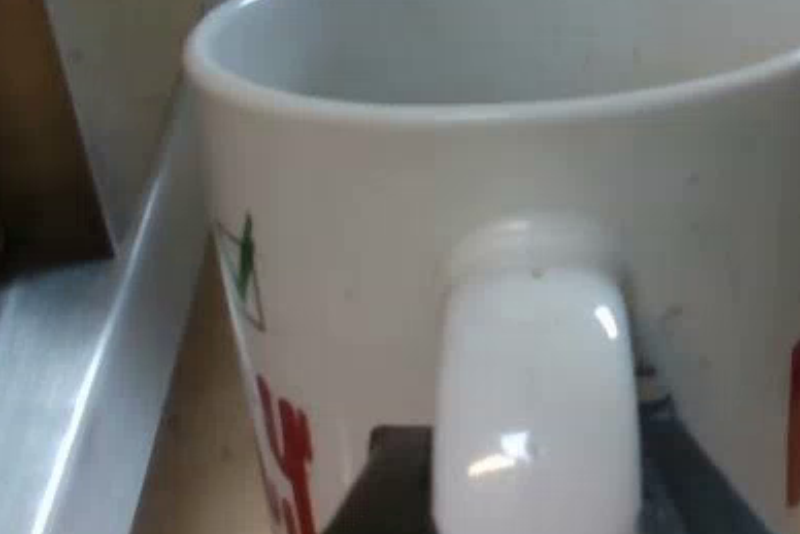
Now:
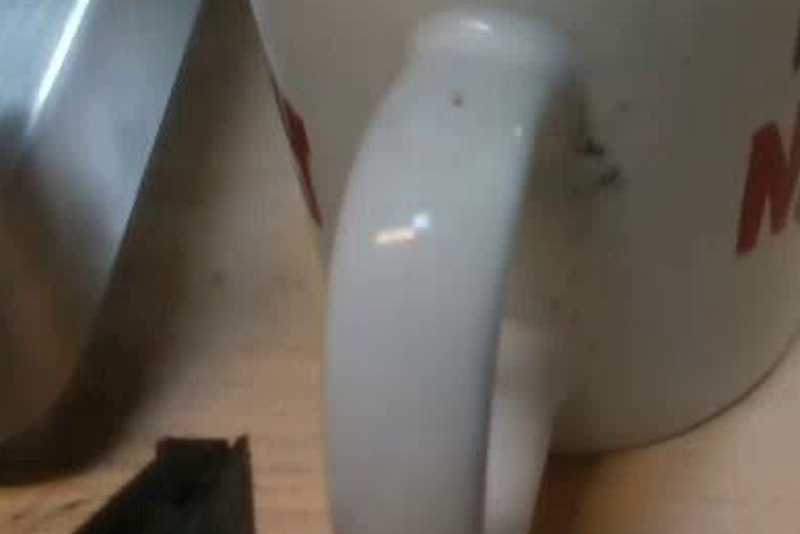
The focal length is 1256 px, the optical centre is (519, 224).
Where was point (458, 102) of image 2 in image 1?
moved
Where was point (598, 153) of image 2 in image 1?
moved
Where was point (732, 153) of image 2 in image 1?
moved
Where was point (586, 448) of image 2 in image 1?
out of view
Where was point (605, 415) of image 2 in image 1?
out of view
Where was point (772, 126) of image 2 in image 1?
moved
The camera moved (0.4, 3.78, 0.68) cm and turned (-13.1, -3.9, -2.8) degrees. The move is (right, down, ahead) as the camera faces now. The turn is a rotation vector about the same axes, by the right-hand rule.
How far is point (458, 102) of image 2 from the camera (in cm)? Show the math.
In image 1: it moved, so can't triangulate
Estimated depth ≈ 12.1 cm
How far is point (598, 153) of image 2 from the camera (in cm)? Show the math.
In image 1: it moved, so can't triangulate
Estimated depth ≈ 13.9 cm
